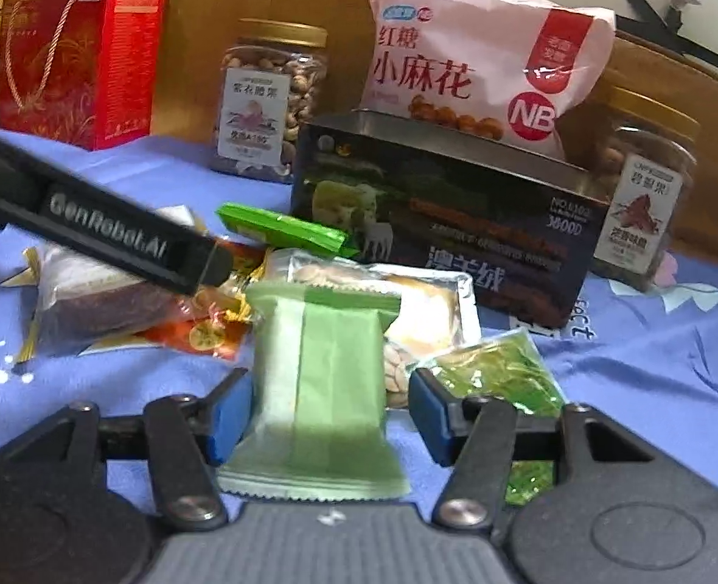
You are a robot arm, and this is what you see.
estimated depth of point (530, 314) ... 27.4 cm
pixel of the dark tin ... (450, 227)
